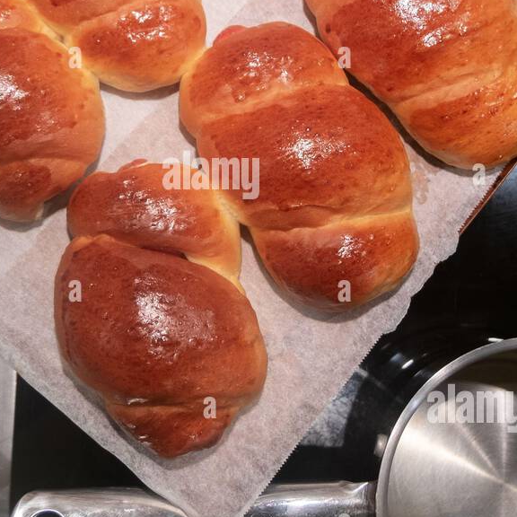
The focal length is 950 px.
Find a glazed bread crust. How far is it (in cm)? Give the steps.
Location: (157, 309)
Edge pixels: (120, 171), (197, 449)
Apparent span = √((197 - 120)² + (449 - 171)²) = 288 px
Physical span ≈ 12.4 cm
Distance = focal length · physical span / apparent span = 950 · 12.4 / 288 = 40.9 cm
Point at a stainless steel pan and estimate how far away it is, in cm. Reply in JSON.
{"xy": [464, 477], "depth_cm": 44.6}
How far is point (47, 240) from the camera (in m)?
0.44
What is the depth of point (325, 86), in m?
0.42
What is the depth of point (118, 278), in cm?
40.3
